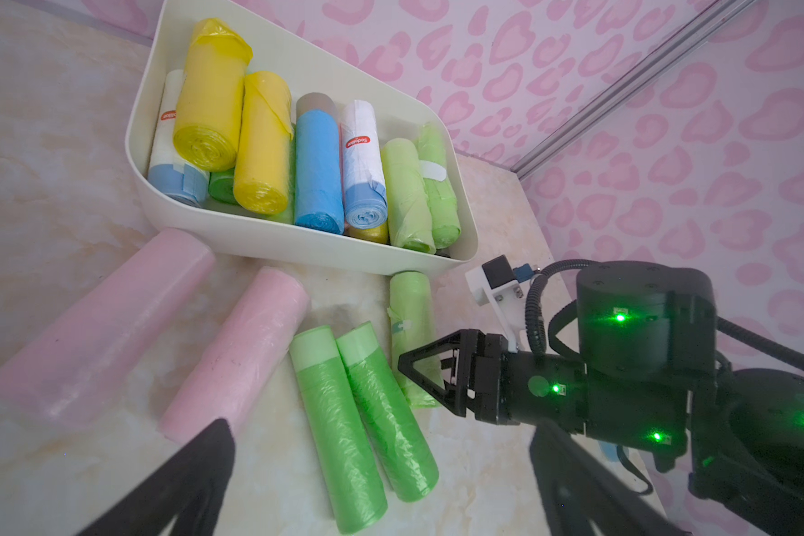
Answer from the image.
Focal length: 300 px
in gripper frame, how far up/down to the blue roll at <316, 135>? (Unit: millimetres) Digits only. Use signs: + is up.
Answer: 57
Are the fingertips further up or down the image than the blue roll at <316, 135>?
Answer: Down.
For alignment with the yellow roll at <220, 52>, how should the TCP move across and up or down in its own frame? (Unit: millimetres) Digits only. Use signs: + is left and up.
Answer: [145, 123]
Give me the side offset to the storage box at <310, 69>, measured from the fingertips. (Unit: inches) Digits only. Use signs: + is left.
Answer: 4
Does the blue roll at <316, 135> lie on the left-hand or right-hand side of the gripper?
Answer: left
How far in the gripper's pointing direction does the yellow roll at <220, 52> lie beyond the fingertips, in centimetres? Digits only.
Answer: 26
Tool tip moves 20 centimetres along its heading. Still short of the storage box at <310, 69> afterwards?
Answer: Yes.
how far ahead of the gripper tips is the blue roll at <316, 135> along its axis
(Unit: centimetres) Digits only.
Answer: 26
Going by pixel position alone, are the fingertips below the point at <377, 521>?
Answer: No.
